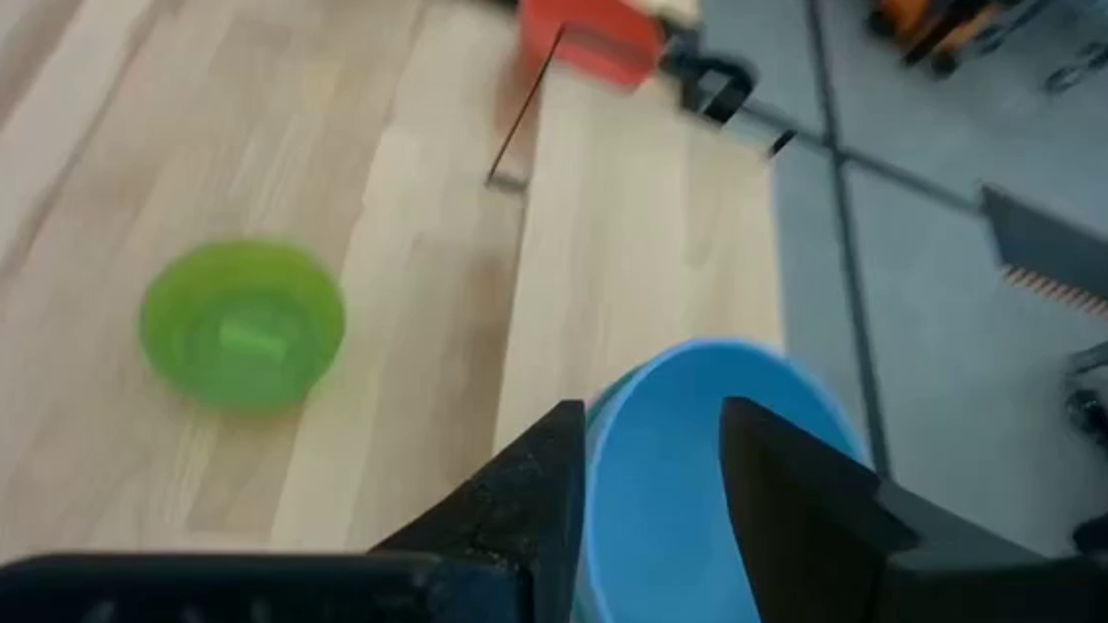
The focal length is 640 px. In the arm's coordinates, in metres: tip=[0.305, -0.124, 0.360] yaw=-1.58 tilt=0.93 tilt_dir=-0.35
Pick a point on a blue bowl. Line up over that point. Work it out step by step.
Blue bowl: pixel (666, 606)
Where the gripper would land: (369, 599)
Offset right in the image ≈ 0.107 m
Offset up in the image ≈ -0.013 m
Image right, in the arm's axes = (cos(yaw), sin(yaw)) = (cos(-1.58), sin(-1.58)) = (-0.009, -1.000)
Image up, in the arm's axes = (-sin(yaw), cos(yaw)) = (1.000, -0.009)
Move = offset right × image right + offset up × image up = 0.107 × (-0.009, -1.000) + (-0.013) × (1.000, -0.009) = (-0.014, -0.107) m
New position = tip + move = (0.305, -0.124) + (-0.014, -0.107) = (0.291, -0.231) m
Distance to move = √((-0.014)² + (-0.107)²) = 0.108 m
Already lined up (within 0.02 m)? 0.108 ≥ 0.02, so no
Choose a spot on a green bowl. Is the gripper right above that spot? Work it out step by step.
Green bowl: pixel (242, 313)
Where the gripper would land: (369, 599)
Offset right in the image ≈ -0.115 m
Offset up in the image ≈ 0.179 m
Image right, in the arm's axes = (cos(yaw), sin(yaw)) = (cos(-1.58), sin(-1.58)) = (-0.009, -1.000)
Image up, in the arm's axes = (-sin(yaw), cos(yaw)) = (1.000, -0.009)
Move = offset right × image right + offset up × image up = -0.115 × (-0.009, -1.000) + 0.179 × (1.000, -0.009) = (0.180, 0.113) m
New position = tip + move = (0.305, -0.124) + (0.180, 0.113) = (0.485, -0.011) m
Distance to move = √(0.180² + 0.113²) = 0.213 m
Lined up (within 0.02 m)? 0.213 ≥ 0.02, so no
